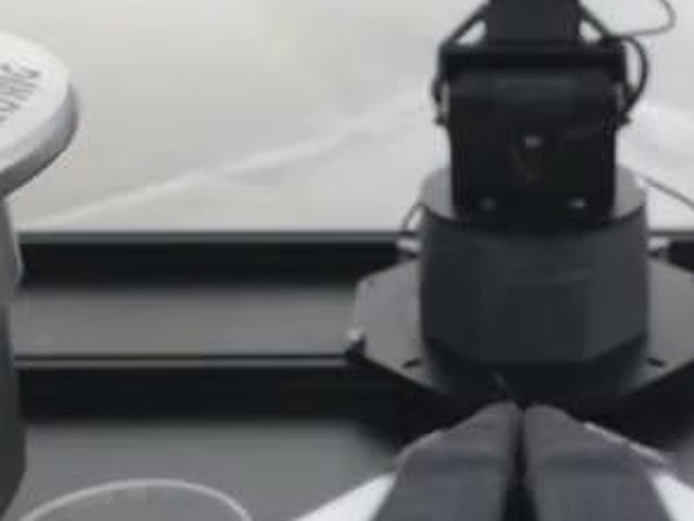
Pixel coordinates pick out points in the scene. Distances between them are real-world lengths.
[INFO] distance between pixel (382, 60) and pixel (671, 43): 185 millimeters
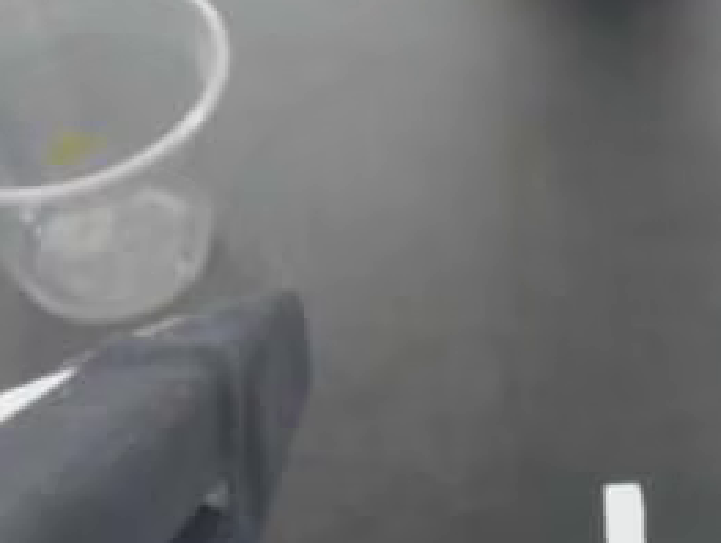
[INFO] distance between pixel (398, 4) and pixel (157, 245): 131 millimeters
